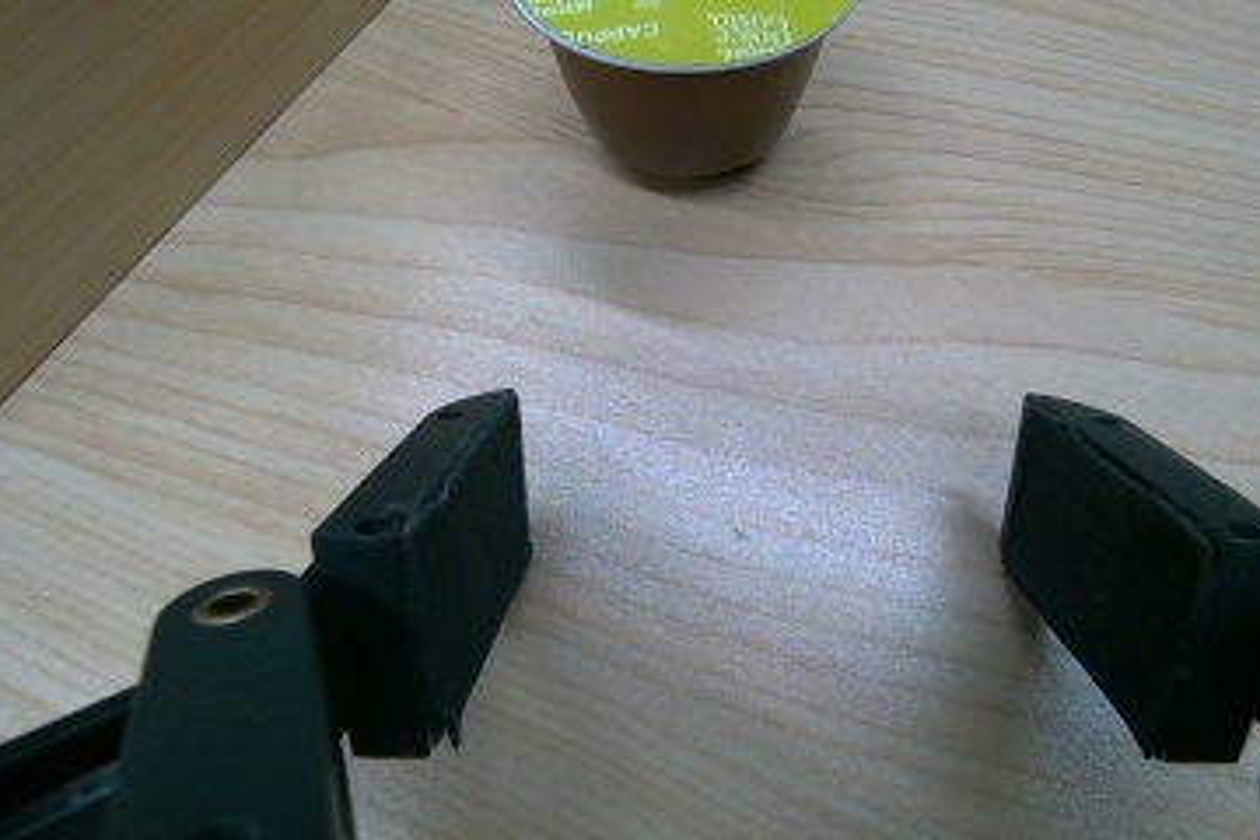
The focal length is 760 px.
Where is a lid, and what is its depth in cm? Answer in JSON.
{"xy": [677, 36], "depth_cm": 10.2}
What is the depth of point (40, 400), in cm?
11.6
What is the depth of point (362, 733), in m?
0.063
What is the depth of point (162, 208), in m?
0.131
